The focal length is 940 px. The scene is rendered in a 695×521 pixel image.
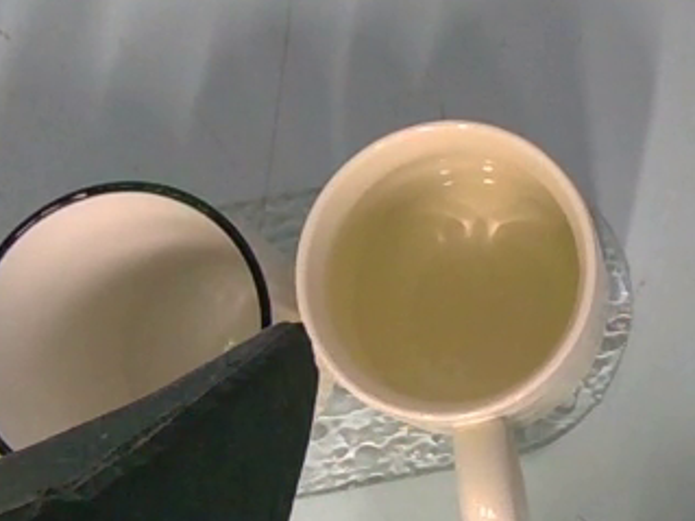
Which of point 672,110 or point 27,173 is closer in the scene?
point 672,110

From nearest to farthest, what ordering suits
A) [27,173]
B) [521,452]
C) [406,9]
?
[521,452]
[406,9]
[27,173]

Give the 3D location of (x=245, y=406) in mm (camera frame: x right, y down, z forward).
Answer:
(-12, 18, 125)

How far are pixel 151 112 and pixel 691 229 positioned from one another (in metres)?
0.222

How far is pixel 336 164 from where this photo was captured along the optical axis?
0.383 m

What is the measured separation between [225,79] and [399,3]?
0.253ft

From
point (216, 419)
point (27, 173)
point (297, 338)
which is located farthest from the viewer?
point (27, 173)

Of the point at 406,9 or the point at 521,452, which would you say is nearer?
the point at 521,452

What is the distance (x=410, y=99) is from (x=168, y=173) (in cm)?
10.0

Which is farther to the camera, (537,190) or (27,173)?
(27,173)

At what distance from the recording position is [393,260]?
0.342 m

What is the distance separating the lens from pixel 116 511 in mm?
93

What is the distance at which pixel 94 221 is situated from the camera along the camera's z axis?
11.82 inches

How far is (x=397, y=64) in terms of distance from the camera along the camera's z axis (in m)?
0.383

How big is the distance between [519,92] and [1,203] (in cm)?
21.1

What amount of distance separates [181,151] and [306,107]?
2.06 inches

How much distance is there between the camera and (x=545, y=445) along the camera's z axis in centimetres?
34.7

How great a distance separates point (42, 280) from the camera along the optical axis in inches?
12.07

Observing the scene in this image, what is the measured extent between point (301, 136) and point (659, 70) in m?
0.146

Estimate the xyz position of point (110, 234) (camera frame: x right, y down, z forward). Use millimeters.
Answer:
(-69, -8, 309)

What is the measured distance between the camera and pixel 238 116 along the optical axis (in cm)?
39.5

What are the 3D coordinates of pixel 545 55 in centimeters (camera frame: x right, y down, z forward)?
(7.9, -8.3, 36.9)

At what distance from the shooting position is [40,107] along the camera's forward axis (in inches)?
16.36
